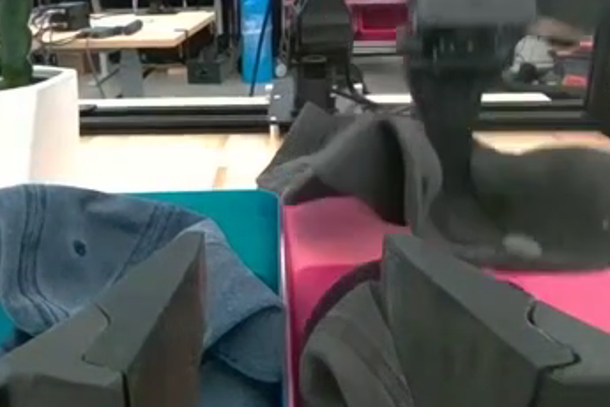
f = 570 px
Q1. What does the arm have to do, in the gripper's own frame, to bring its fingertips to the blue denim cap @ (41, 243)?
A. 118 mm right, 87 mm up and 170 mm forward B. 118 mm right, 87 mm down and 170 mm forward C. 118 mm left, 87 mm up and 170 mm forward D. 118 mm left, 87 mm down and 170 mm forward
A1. D. 118 mm left, 87 mm down and 170 mm forward

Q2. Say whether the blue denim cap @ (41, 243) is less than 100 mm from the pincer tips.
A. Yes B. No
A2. B. No

